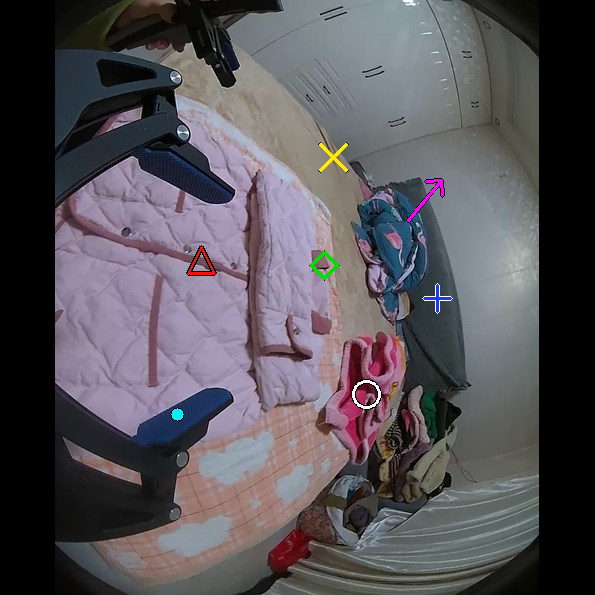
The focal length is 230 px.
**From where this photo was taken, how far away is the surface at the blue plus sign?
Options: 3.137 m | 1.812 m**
1.812 m

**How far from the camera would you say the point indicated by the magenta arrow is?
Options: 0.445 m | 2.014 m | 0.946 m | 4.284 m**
2.014 m

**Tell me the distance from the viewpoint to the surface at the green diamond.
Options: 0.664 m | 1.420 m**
0.664 m

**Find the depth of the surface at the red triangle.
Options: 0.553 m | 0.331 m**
0.331 m

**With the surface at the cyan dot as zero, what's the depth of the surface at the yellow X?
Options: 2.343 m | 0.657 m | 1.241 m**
1.241 m

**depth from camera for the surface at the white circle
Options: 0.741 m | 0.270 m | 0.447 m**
0.741 m

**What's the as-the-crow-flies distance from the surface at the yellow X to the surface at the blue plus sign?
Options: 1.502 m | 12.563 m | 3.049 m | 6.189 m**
1.502 m

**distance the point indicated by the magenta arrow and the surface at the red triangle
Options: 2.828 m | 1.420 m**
2.828 m

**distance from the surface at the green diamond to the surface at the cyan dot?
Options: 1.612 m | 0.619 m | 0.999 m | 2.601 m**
0.619 m

